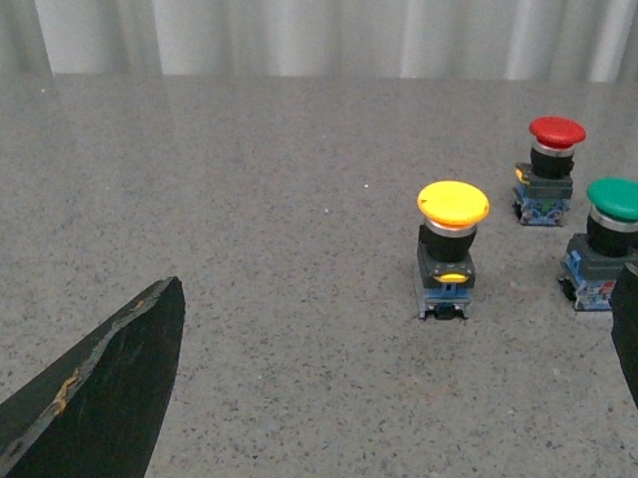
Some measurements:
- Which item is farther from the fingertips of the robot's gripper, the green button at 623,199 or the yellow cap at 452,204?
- the green button
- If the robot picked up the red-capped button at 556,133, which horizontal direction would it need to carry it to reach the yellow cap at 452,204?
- left
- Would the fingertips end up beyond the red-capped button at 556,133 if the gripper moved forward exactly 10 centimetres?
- no
